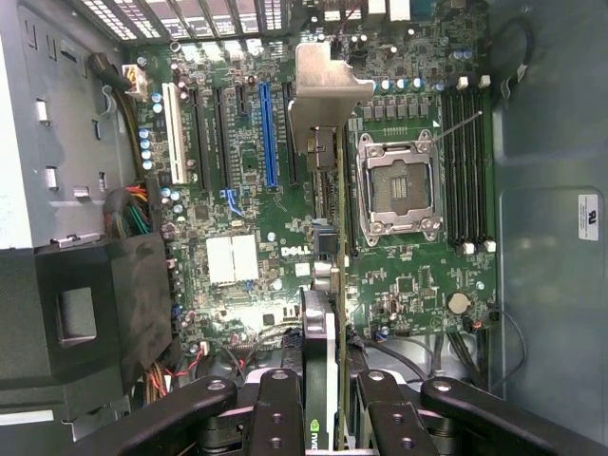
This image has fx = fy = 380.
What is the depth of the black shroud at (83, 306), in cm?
22.7
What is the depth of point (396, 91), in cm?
33.8
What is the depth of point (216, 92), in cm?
33.0
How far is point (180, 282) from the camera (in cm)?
34.6
